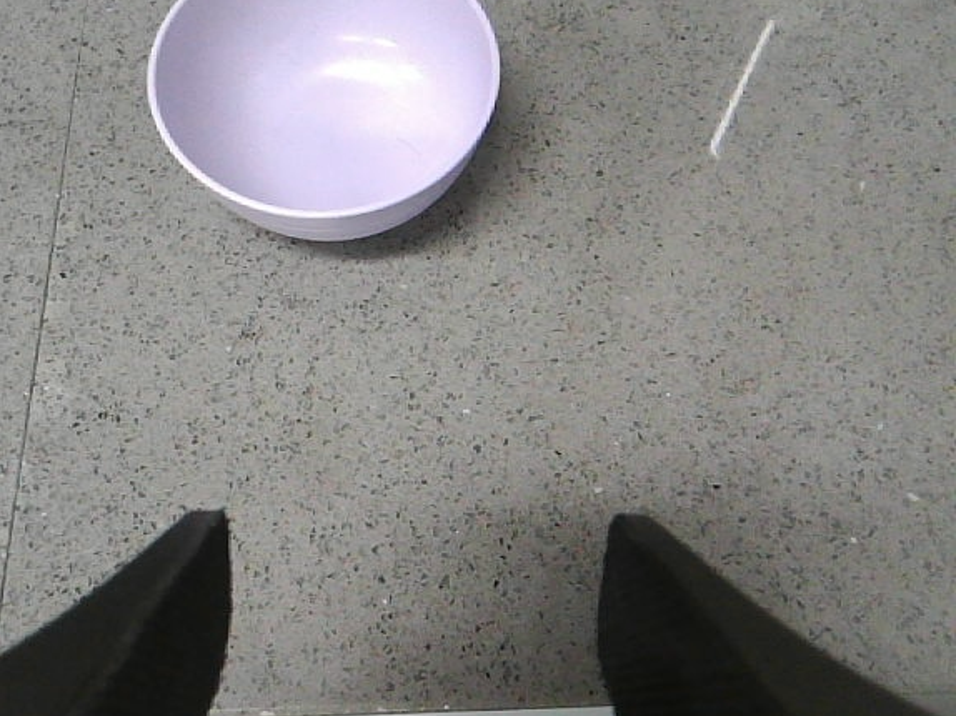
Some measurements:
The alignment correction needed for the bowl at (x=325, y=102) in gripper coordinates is 4.0 cm left and 4.9 cm up.
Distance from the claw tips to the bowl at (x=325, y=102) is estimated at 28.7 cm.
